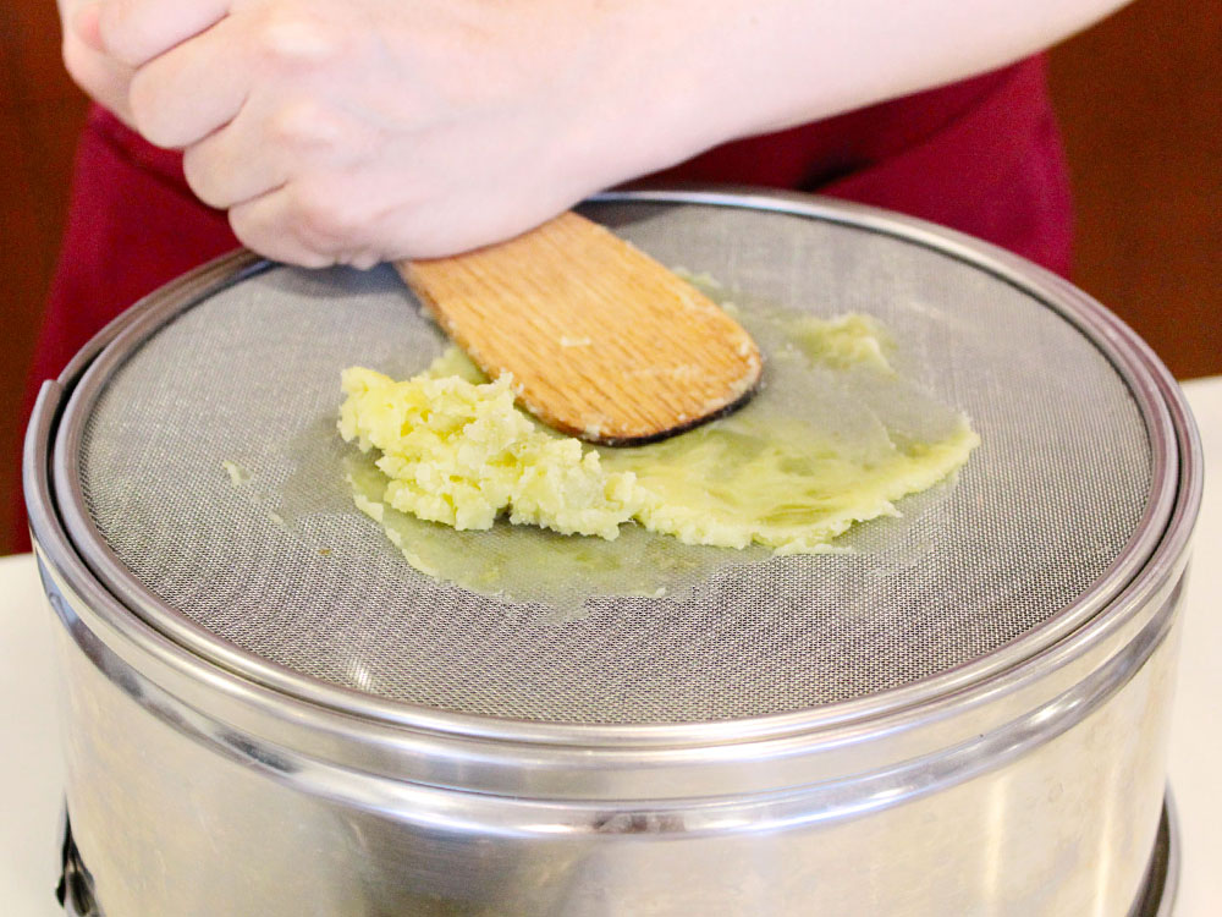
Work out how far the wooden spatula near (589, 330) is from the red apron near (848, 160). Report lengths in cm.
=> about 17.9 cm
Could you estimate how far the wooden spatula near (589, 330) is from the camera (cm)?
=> about 51.2 cm
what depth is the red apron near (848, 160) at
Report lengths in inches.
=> about 25.8 in
